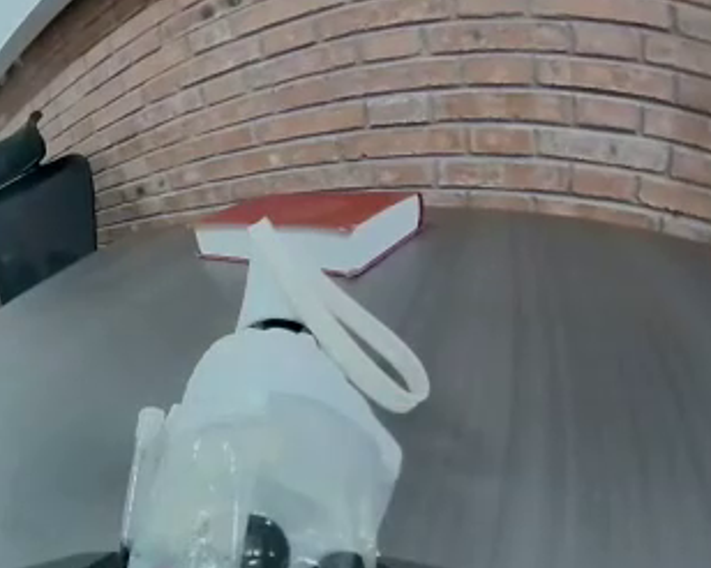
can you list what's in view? there's a thick red book, a grey table, a brick wall, a white gripper with a loop-shaped finger, and a dark object off to the left.
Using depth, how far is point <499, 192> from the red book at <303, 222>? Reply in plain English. The real-world distance between point <499, 192> and the red book at <303, 222> is approximately 46.2 centimetres.
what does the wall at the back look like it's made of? brick, with mortar between
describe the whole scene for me a white gripper reaches out over a grey tabletop toward a thick book with a red cover lying flat. behind the table there's a brick wall that looks curved through the lens. a dark object, maybe a chair back, is at the left edge.
